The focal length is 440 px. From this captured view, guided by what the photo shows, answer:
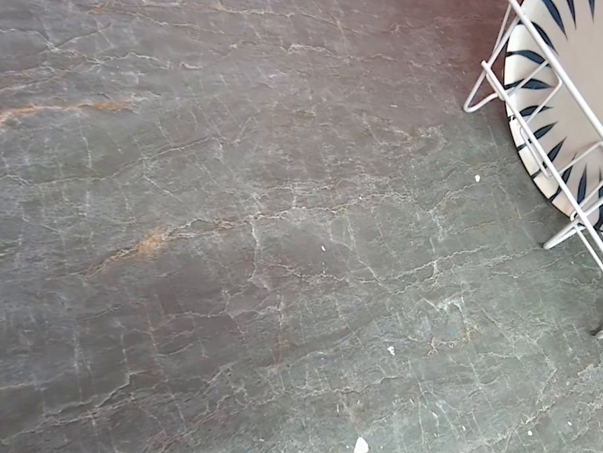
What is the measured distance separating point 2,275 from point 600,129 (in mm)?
367

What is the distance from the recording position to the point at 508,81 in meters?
0.400

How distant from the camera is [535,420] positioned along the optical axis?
29.2 centimetres

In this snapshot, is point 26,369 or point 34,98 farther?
point 34,98

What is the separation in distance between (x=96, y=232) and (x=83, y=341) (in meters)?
0.060

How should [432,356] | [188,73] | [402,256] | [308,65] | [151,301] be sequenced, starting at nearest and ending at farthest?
[151,301] < [432,356] < [402,256] < [188,73] < [308,65]

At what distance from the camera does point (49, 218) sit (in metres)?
0.282

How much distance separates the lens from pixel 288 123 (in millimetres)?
359

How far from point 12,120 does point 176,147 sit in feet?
0.300

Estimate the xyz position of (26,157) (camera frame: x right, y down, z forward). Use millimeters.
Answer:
(-158, -38, 296)

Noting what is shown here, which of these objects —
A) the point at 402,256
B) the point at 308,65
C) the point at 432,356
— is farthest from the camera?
the point at 308,65

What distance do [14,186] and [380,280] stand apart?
227mm

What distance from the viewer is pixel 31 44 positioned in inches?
13.10

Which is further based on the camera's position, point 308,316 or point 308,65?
point 308,65

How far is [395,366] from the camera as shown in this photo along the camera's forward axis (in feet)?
0.943

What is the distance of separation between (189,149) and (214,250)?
7.4cm

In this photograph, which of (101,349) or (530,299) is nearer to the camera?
(101,349)

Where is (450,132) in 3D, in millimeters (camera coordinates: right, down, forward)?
(143, -83, 405)

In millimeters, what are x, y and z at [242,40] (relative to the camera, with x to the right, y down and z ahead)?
(-46, -145, 388)

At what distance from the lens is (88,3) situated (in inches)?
14.29

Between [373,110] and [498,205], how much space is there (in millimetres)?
138

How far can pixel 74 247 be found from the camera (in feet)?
0.911

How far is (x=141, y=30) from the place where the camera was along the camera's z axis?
364mm
